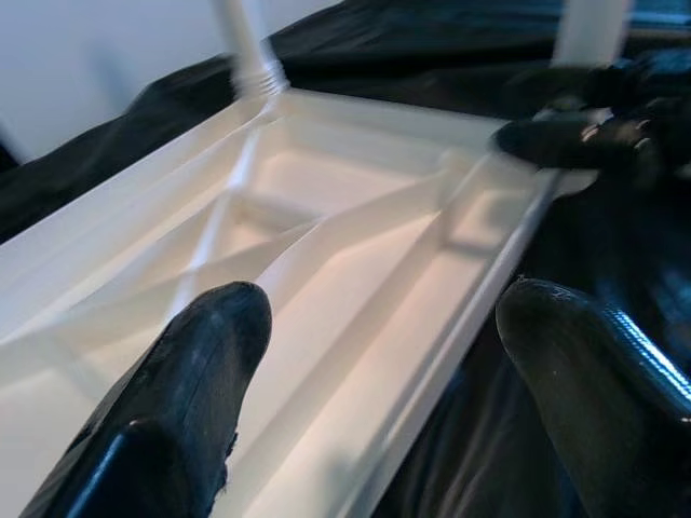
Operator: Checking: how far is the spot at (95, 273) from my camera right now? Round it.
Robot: approx. 29 centimetres
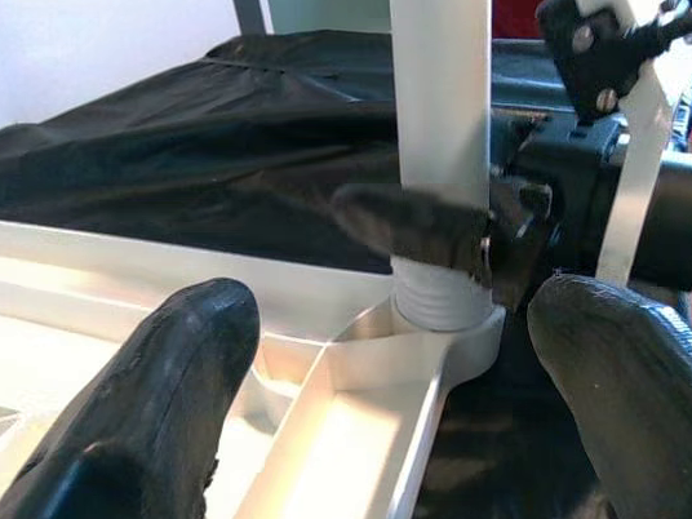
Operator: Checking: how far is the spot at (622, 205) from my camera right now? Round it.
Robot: approx. 16 centimetres
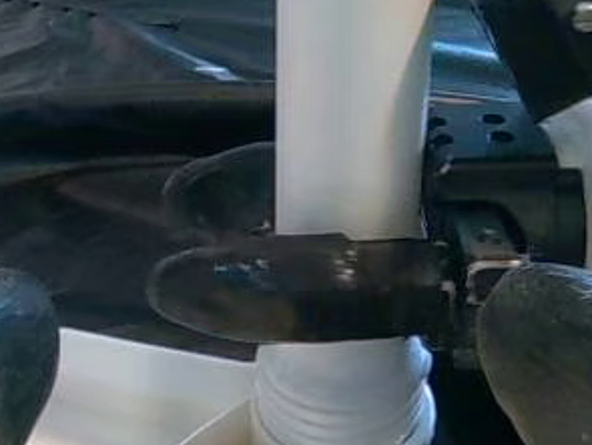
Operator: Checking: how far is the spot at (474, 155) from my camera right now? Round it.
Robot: approx. 20 centimetres
